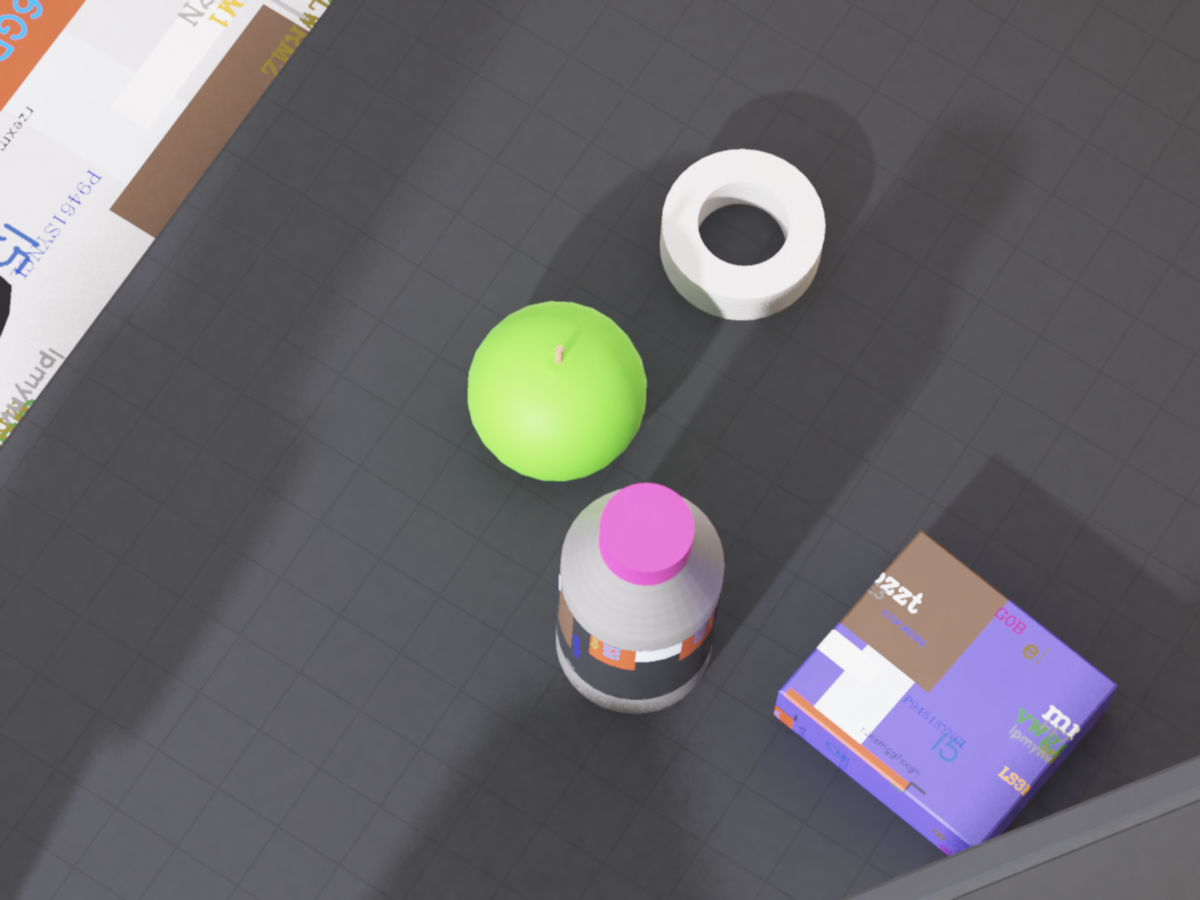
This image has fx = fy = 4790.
[INFO] the point at (x=584, y=366) distance from the bottle at (x=638, y=598) (m): 0.10
[INFO] the bottle at (x=638, y=598) range from camera (m): 1.53
[INFO] distance from the point at (x=1135, y=765) to the box at (x=944, y=698) (m): 0.07
[INFO] depth at the box at (x=944, y=698) (m): 1.59
